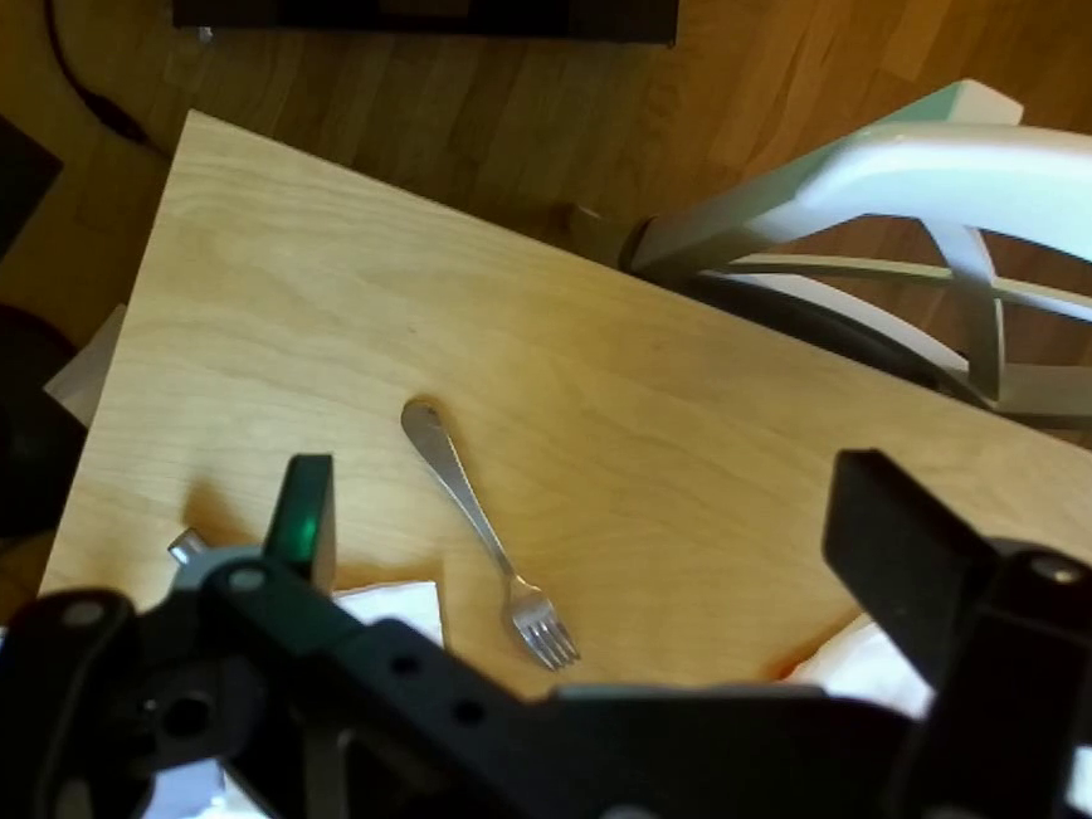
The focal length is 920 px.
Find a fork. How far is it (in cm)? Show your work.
Position in the image: (527, 609)
Edges: (406, 405), (563, 667)
Span in the image = √((563 - 406)² + (667 - 405)²) = 305 px
Real span ≈ 20.5 cm
Distance = focal length × real span / span in the image = 920 × 20.5 / 305 = 61.8 cm
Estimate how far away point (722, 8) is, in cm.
117.1
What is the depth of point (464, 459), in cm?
58.8
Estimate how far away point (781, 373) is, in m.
0.577
